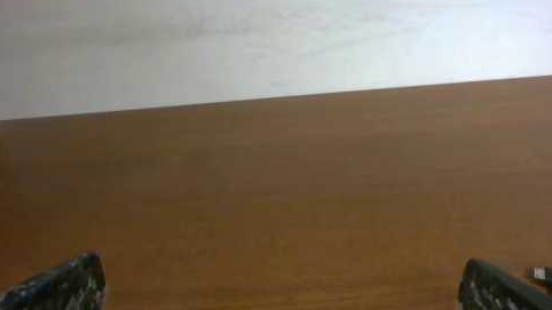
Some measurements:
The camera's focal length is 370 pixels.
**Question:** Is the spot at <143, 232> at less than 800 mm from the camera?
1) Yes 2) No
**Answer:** 1) Yes

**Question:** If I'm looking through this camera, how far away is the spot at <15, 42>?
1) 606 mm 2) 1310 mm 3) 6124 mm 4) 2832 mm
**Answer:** 1) 606 mm

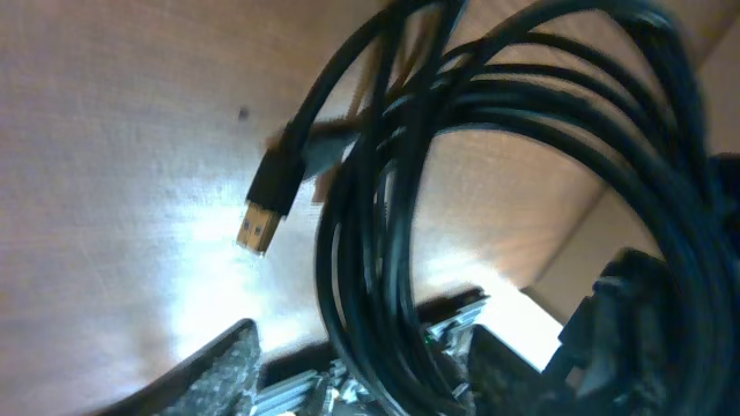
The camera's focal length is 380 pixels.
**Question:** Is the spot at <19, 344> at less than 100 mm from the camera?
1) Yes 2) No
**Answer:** 2) No

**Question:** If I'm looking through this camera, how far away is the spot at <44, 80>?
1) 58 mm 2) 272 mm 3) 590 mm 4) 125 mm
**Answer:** 4) 125 mm

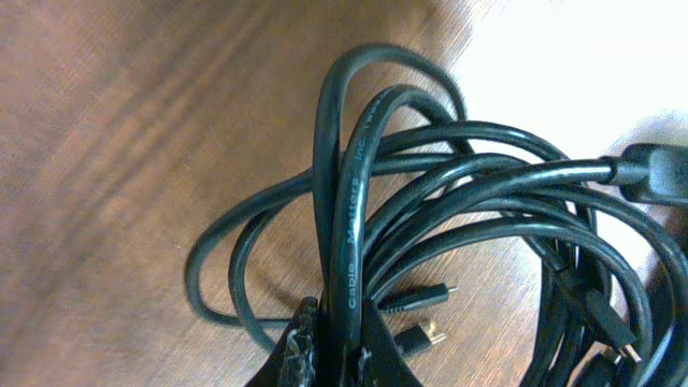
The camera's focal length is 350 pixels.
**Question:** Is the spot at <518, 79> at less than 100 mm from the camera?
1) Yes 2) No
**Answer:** 2) No

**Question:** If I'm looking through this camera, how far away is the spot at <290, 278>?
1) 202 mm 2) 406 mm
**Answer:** 1) 202 mm

